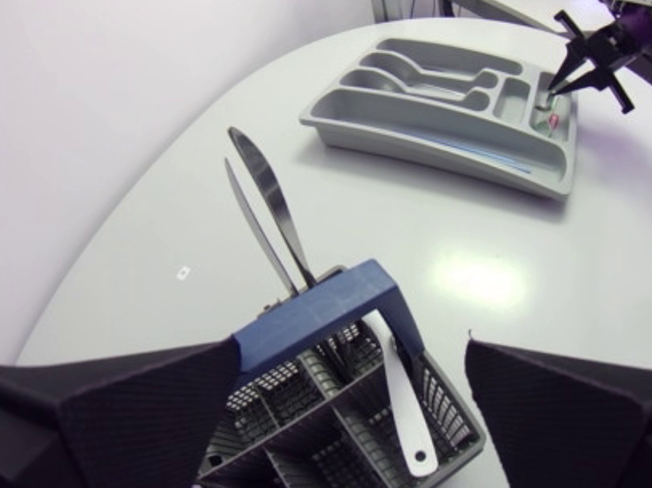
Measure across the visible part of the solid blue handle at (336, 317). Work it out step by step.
Real size ≈ 6.8 cm
Edges: (238, 331), (409, 307)
Apparent size = √((409 − 238)² + (331 − 307)²) = 173 px
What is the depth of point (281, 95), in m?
0.63
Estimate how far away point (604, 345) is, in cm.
28.1
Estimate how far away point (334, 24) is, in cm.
96.3
